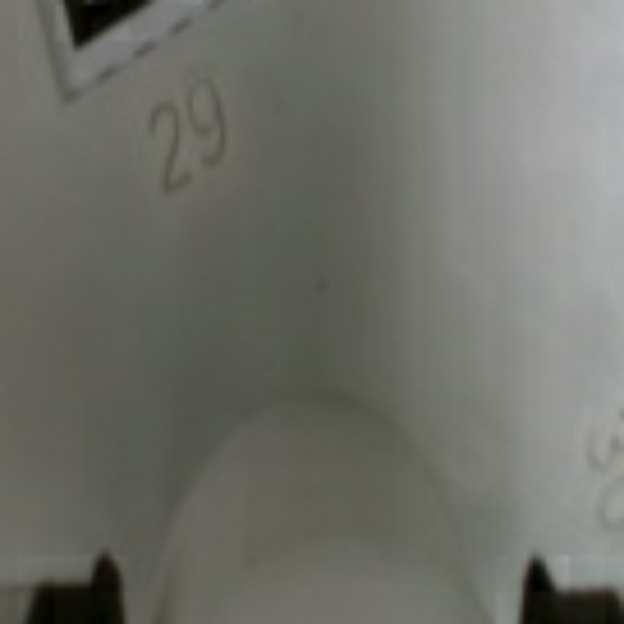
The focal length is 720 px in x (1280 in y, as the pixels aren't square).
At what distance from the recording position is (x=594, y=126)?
0.132 m

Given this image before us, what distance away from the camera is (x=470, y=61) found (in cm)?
12.9

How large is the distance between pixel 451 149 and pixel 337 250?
0.023 meters

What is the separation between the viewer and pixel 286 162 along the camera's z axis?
0.131 m

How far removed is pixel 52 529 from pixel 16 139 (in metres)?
0.042

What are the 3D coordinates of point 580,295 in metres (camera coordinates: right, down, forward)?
(0.049, -0.002, 0.136)

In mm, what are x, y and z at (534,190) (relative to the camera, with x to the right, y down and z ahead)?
(40, -12, 133)

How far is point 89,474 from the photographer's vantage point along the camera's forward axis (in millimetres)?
138

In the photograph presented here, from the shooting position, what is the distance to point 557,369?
13.7 centimetres

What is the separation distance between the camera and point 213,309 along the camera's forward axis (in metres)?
0.134

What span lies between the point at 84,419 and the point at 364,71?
6.4cm

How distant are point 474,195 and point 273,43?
0.040 metres

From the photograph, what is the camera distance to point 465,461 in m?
0.139

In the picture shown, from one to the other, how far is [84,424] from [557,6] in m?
0.096

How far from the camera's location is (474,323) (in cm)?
13.6

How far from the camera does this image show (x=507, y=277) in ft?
0.443

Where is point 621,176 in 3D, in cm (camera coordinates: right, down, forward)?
(5.6, -1.4, 13.3)

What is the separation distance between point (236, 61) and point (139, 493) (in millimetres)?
50
